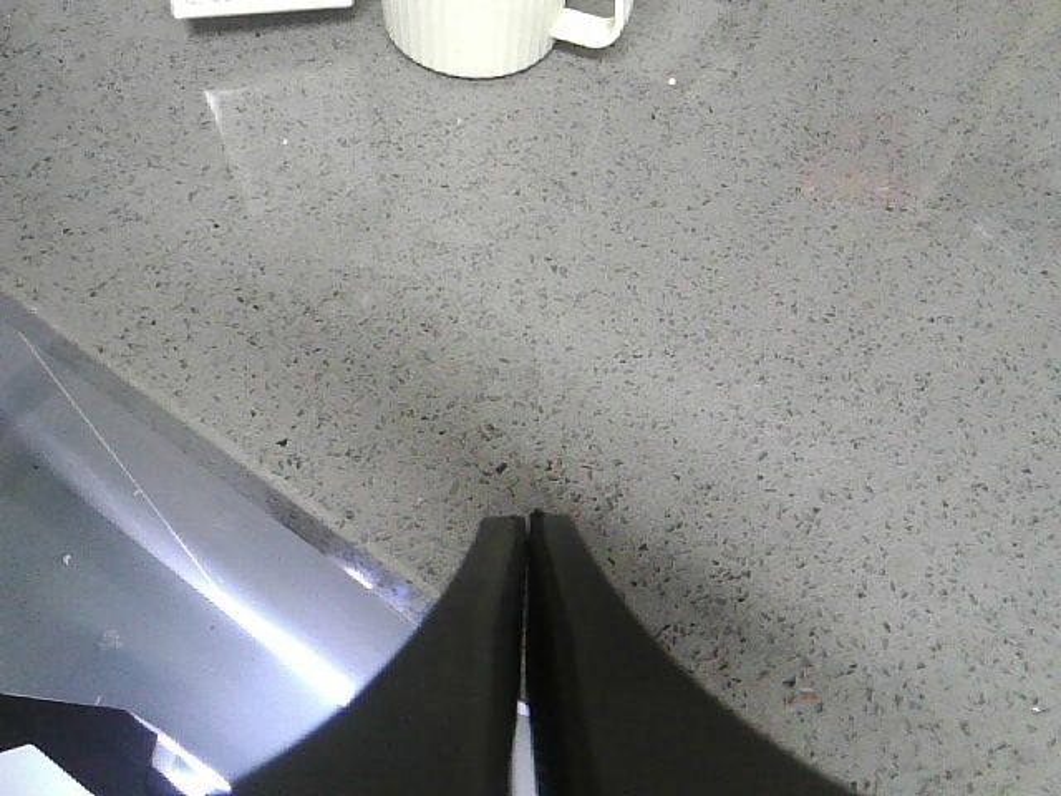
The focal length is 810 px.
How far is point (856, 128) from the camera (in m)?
0.340
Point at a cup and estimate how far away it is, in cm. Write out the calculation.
Location: (455, 37)
Endpoints: (392, 38), (615, 38)
Apparent size = 615 − 392 = 223 px
Physical size ≈ 9.1 cm
Distance from the camera = focal length × physical size / apparent size = 810 × 9.1 / 223 = 33.1 cm
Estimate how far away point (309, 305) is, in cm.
26.8
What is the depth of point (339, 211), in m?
0.291
